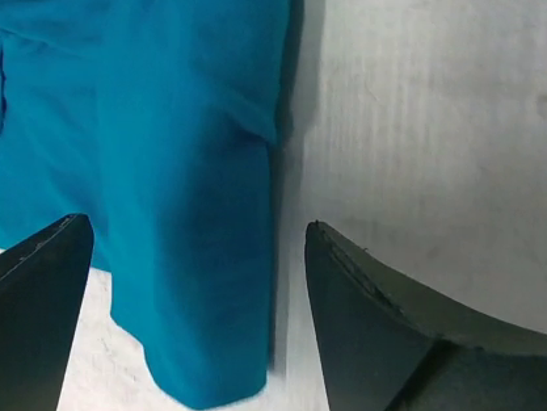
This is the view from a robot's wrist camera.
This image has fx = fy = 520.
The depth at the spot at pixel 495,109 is 12 cm.
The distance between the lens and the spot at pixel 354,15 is 14 cm.
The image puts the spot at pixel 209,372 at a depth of 16 cm.
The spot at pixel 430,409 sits 7 cm from the camera.
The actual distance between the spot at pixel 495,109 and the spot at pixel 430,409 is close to 8 cm.
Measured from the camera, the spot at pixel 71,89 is 23 cm away.
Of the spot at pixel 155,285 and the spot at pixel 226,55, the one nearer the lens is the spot at pixel 226,55.
